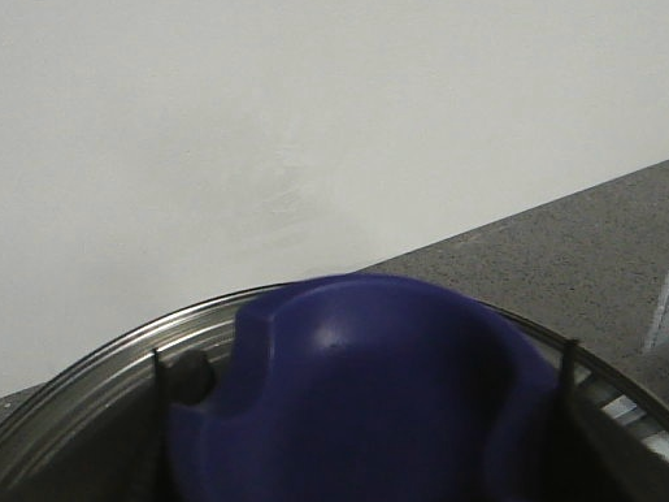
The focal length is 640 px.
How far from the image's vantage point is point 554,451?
0.318 ft

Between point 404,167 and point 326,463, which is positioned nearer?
point 326,463

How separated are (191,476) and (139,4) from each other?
0.284 m

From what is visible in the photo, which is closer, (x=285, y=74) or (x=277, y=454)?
(x=277, y=454)

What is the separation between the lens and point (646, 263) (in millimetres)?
494

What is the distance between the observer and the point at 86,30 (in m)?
0.311

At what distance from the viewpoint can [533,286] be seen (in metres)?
0.468

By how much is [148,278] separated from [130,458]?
32.6cm

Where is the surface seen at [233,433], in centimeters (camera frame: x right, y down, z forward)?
(-1.5, 2.7, 9.9)

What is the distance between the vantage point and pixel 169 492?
0.309ft

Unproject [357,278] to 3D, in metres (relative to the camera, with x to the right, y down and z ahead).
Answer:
(0.004, 0.005, 0.121)

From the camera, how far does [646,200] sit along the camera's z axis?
57.1 centimetres

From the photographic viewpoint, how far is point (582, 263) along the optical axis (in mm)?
493

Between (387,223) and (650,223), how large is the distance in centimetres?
23.9

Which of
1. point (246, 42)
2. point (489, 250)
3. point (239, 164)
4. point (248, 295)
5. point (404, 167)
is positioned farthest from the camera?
point (489, 250)

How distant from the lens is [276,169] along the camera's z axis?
404 millimetres

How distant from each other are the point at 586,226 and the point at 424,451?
0.478 meters

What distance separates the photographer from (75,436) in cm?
15.9

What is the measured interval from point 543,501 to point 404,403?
2.6cm

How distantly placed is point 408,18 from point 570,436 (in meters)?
0.359

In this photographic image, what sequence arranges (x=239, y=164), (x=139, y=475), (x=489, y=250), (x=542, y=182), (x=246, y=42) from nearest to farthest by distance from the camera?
(x=139, y=475) → (x=246, y=42) → (x=239, y=164) → (x=489, y=250) → (x=542, y=182)

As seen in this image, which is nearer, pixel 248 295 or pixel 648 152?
pixel 248 295

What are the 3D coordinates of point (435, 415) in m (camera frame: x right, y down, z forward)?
(0.017, 0.028, 0.109)
